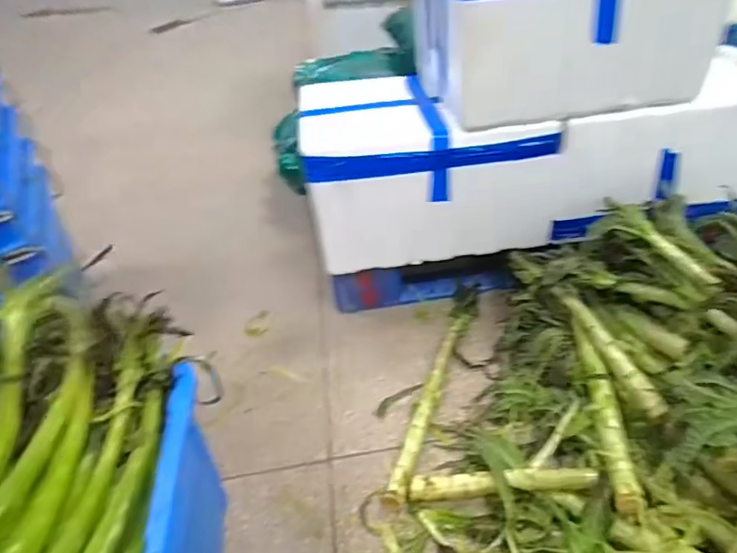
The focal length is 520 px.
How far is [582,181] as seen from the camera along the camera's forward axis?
56.41 inches

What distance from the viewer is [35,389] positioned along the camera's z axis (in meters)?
0.775

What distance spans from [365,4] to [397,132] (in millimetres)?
1348

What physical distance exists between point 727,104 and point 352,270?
995mm

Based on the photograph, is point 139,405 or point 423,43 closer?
point 139,405

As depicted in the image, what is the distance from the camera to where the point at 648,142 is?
1.311 meters

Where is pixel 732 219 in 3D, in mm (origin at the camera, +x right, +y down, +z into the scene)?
(686, -107, 924)

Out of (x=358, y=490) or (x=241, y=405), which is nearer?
(x=358, y=490)

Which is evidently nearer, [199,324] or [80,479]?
[80,479]

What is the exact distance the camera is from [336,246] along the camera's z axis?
4.398ft

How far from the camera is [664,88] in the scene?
3.805ft

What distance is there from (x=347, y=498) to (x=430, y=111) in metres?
0.888

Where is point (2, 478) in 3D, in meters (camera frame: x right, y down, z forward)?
(-0.462, 0.260, 0.704)

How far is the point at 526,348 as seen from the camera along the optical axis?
3.842 ft

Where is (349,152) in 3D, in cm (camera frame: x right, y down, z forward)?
(-3.4, -27.5, 120.2)

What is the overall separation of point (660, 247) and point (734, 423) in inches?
14.37

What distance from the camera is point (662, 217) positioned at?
1.064 m

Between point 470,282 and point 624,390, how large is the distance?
58.6cm

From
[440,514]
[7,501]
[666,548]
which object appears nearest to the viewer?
[7,501]

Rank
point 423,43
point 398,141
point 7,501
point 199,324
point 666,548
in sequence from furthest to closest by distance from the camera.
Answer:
point 199,324 → point 423,43 → point 398,141 → point 666,548 → point 7,501

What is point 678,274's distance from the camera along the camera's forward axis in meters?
0.965

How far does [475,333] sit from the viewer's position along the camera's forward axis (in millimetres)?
1374

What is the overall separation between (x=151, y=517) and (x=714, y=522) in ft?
2.724
